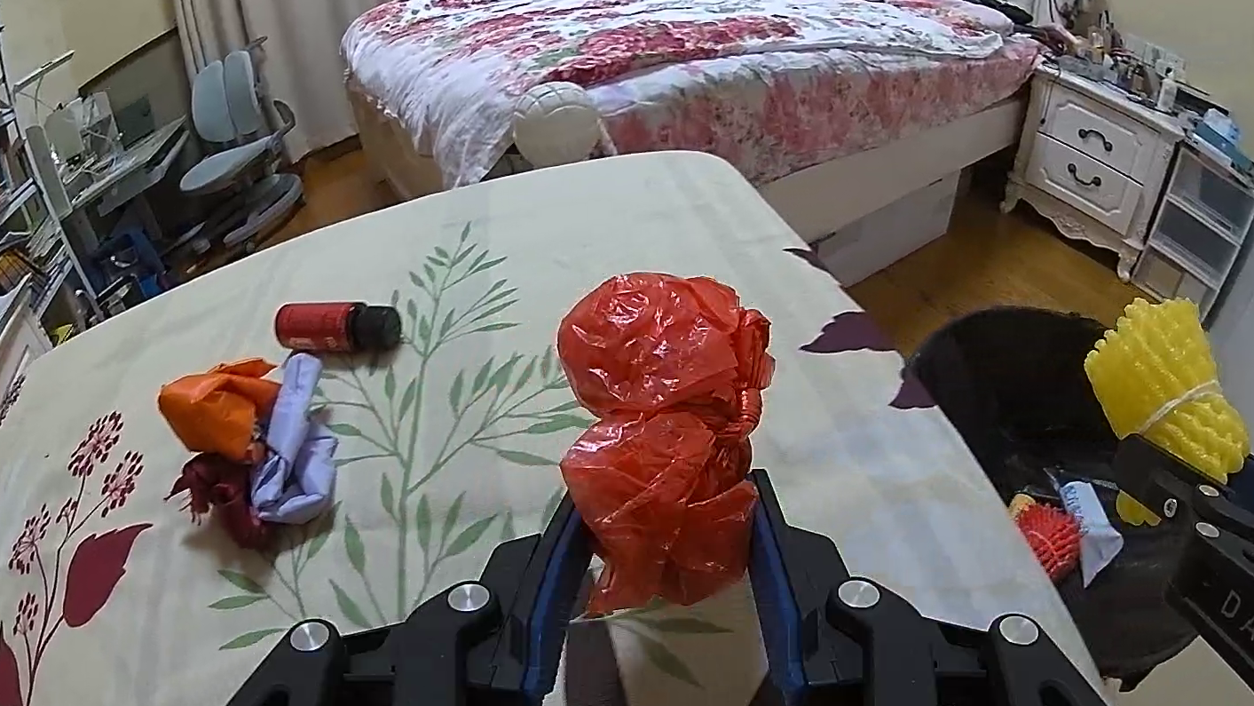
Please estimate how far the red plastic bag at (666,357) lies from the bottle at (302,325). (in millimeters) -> 207 millimeters.
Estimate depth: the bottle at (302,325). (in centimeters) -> 22.0 centimeters.
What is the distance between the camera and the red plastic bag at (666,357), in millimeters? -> 108 millimeters.
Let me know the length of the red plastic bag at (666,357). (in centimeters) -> 6.8 centimeters.
